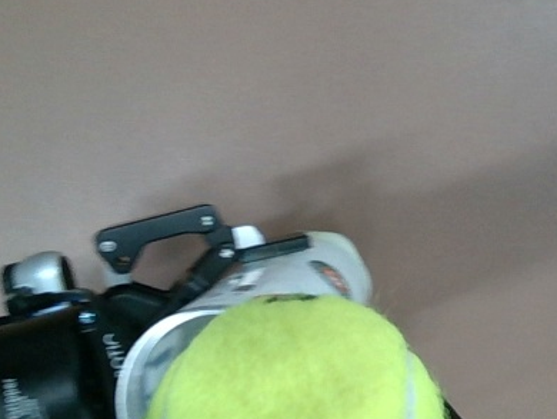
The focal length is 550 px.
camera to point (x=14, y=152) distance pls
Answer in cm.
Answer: Around 45.5 cm.
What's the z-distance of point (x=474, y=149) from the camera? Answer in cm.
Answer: Roughly 36.8 cm from the viewpoint.
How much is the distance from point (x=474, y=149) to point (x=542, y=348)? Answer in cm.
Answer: It's about 15.3 cm.
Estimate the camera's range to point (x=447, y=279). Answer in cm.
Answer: Its depth is about 39.0 cm.
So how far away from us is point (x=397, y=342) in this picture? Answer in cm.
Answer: That's 12.7 cm.
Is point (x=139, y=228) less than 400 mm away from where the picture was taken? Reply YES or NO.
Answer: YES
